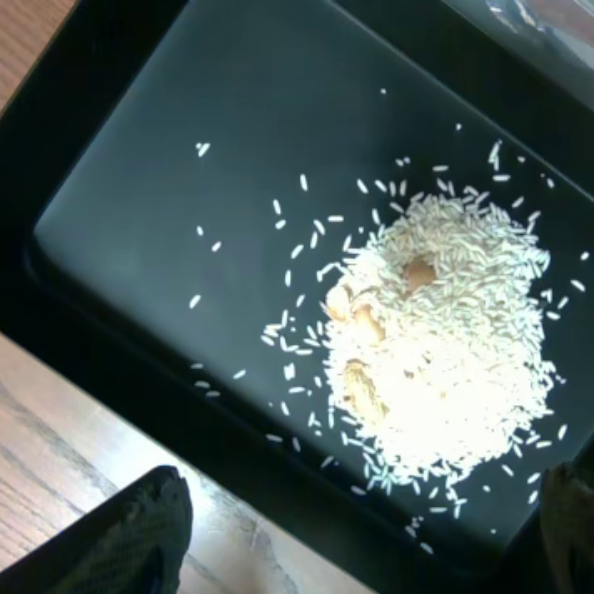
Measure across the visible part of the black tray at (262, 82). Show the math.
True size ≈ 18.7 cm
Opposite edges: (211, 476), (506, 55)
Size in the image = √((506 − 211)² + (476 − 55)²) = 514 px
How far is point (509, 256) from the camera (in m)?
0.227
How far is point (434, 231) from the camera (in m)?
0.225
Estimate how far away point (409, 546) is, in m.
0.234
